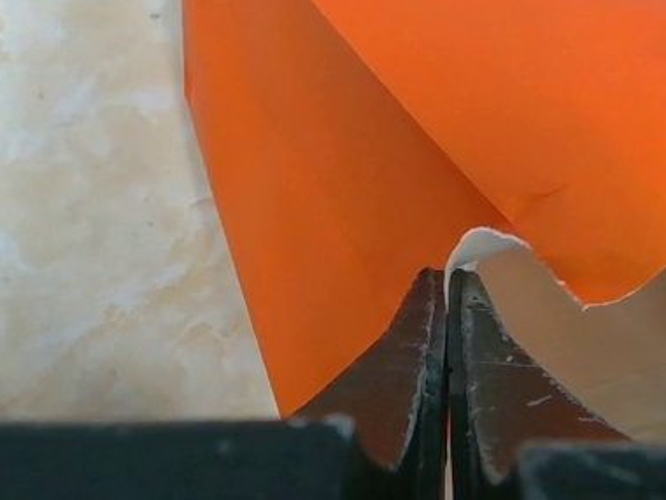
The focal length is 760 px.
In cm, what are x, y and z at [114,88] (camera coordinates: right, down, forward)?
(-9.7, -7.4, 35.6)

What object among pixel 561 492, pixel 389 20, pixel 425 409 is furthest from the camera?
pixel 389 20

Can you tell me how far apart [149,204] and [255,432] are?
32.5 cm

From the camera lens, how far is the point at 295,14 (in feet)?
0.657

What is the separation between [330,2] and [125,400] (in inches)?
8.14

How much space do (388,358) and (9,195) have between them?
0.276m

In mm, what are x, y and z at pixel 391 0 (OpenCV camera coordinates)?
(15, -63, 188)

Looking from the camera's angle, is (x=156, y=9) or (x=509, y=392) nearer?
(x=509, y=392)

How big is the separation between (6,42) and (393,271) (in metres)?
0.257

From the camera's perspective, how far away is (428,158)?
0.152m

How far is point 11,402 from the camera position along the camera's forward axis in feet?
1.060

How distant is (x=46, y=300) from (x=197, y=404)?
75 millimetres

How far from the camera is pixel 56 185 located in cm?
34.2

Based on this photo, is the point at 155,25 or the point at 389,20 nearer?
the point at 389,20

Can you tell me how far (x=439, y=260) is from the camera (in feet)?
0.490

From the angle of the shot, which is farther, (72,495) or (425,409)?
(425,409)

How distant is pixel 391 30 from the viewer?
17.8 centimetres

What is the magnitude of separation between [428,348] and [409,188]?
0.060m

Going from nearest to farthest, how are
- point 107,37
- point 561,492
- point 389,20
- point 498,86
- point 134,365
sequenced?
point 561,492
point 498,86
point 389,20
point 134,365
point 107,37

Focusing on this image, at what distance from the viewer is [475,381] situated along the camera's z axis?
92 millimetres

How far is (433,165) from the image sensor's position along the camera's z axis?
15.0cm

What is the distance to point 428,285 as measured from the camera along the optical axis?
0.137 meters

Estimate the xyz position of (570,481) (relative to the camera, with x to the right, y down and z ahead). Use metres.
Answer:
(0.010, 0.010, 0.032)
